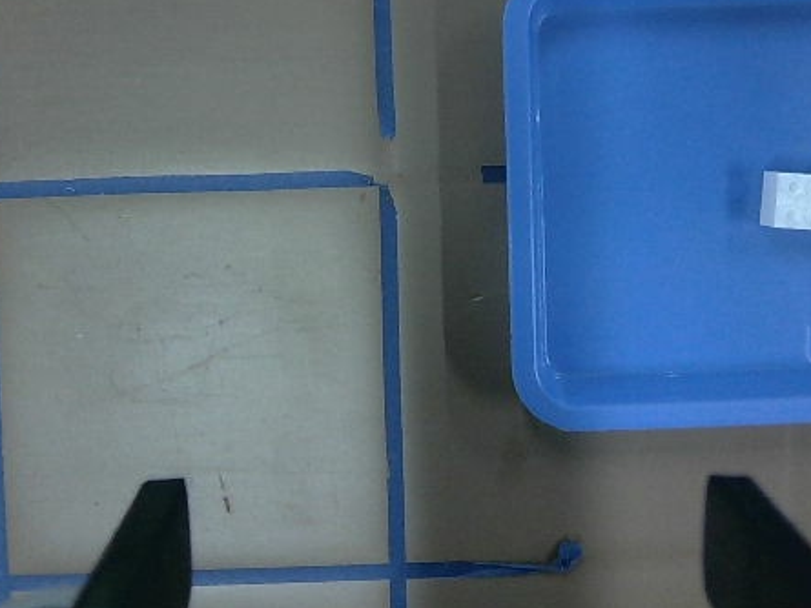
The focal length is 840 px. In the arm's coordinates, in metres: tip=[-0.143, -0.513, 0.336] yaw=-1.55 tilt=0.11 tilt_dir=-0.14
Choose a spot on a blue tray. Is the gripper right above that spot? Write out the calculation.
Blue tray: at (669, 79)
Going straight down, the gripper lands at: (402, 277)
Error right in the image ~ 0.159 m
Error up in the image ~ 0.115 m
Image right, in the arm's axes = (cos(yaw), sin(yaw)) = (cos(-1.55), sin(-1.55)) = (0.021, -1.000)
Image up, in the arm's axes = (-sin(yaw), cos(yaw)) = (1.000, 0.021)
Move = error right * image right + error up * image up = 0.159 * (0.021, -1.000) + 0.115 * (1.000, 0.021) = (0.118, -0.157) m
New position = tip + move = (-0.143, -0.513) + (0.118, -0.157) = (-0.025, -0.670) m
Length of the move = sqrt(0.118**2 + (-0.157)**2) = 0.196 m
Lined up (within 0.02 m)? 0.196 >= 0.02, so no
